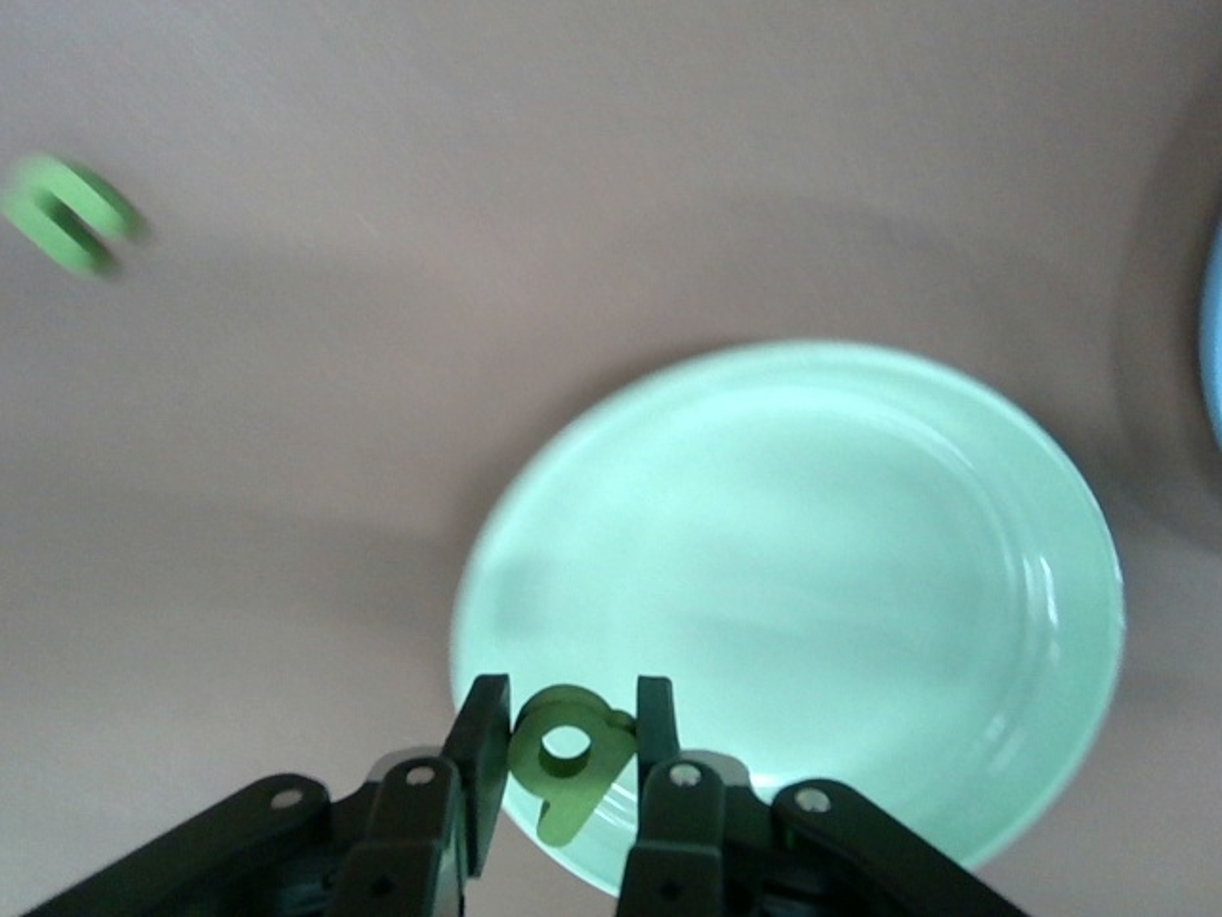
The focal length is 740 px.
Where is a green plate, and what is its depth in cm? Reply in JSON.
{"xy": [863, 568], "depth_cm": 23.5}
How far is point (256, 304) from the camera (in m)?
0.212
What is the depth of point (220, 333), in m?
0.214
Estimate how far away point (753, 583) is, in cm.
23.6
